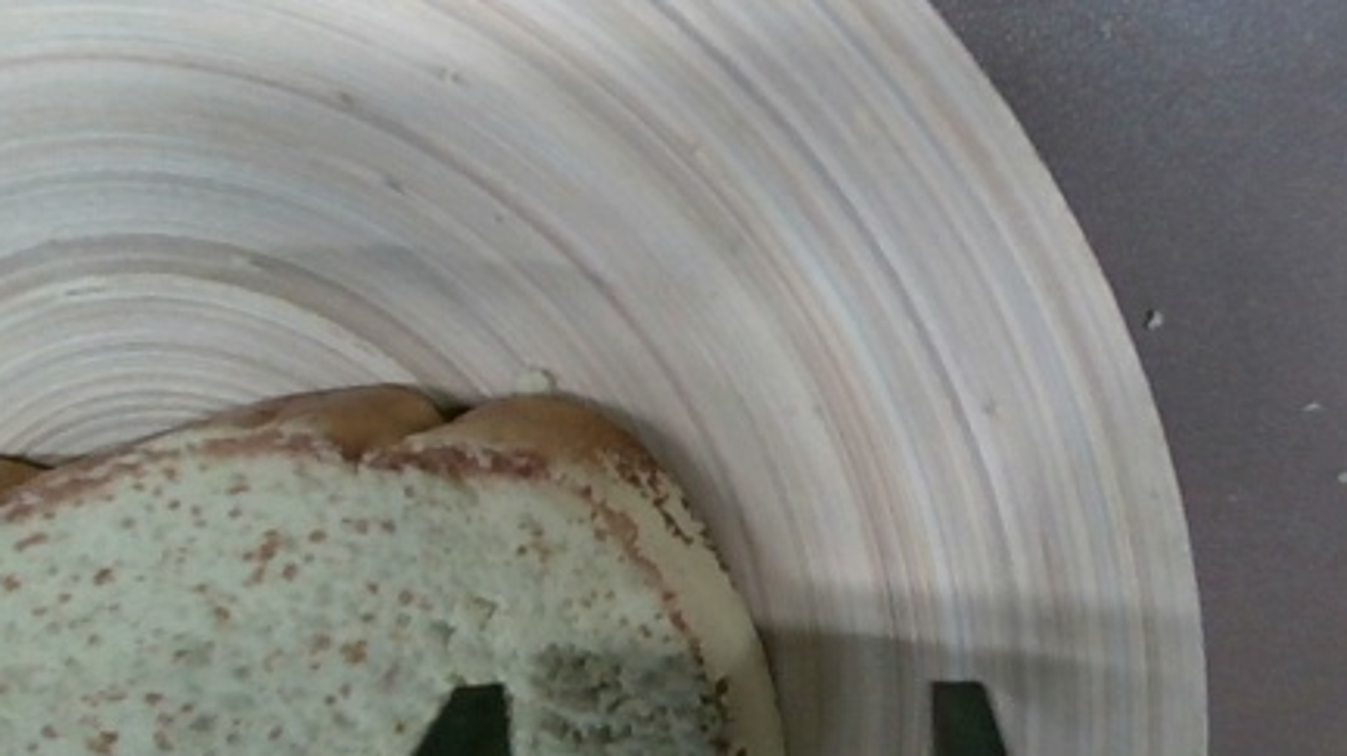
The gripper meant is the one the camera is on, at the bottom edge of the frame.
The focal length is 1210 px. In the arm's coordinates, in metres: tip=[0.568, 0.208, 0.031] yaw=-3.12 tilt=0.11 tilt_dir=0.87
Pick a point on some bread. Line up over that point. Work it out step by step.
Bread: pixel (163, 651)
Where the gripper would land: (718, 738)
Offset right in the picture ≈ -0.080 m
Offset up in the picture ≈ 0.009 m
Picture right, in the arm's axes = (cos(yaw), sin(yaw)) = (cos(-3.12), sin(-3.12)) = (-1.000, -0.022)
Picture up, in the arm's axes = (-sin(yaw), cos(yaw)) = (0.022, -1.000)
Move = offset right × picture right + offset up × picture up = -0.080 × (-1.000, -0.022) + 0.009 × (0.022, -1.000) = (0.080, -0.007) m
New position = tip + move = (0.568, 0.208) + (0.080, -0.007) = (0.648, 0.201) m
Distance to move = √(0.080² + (-0.007)²) = 0.080 m
Lined up to begin with (within 0.02 m)? 0.080 ≥ 0.02, so no
